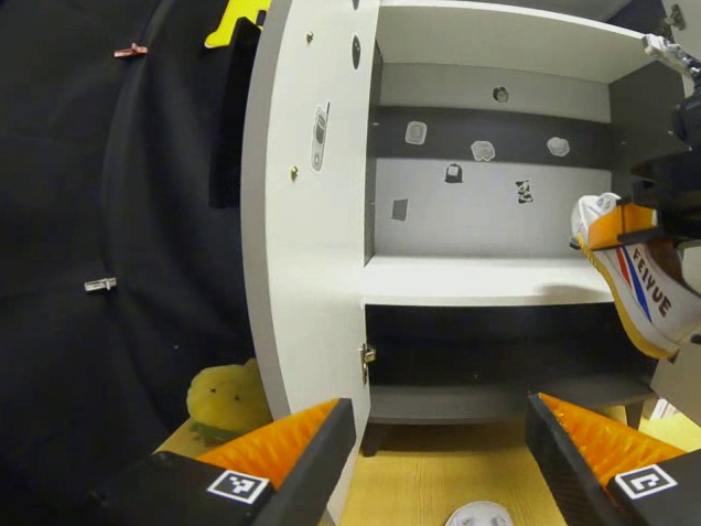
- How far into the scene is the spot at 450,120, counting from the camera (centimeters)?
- Roughly 63.7 cm
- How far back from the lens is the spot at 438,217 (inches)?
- Roughly 26.9 in
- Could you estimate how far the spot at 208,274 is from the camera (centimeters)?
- Roughly 86.8 cm
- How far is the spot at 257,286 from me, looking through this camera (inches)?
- Roughly 7.2 in
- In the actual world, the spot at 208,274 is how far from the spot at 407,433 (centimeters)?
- Roughly 63.0 cm
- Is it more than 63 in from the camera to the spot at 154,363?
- No
